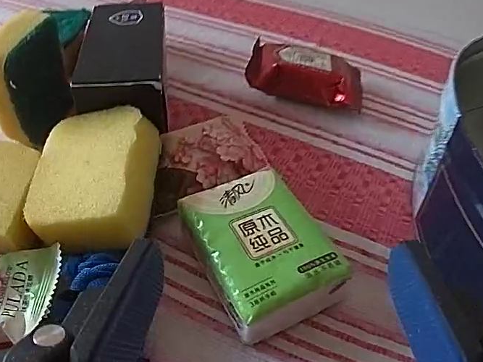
Suppose you tipped the photo onto its side so its top edge faced right. Which of the red wrapped snack or the tissue pack would sit nearer the right edge? -> The red wrapped snack.
When painting this scene from back to front, would the tissue pack be painted after the red wrapped snack? -> Yes.
If you set aside whichever of the red wrapped snack and the tissue pack is farther from the camera, is the tissue pack what remains? -> Yes.
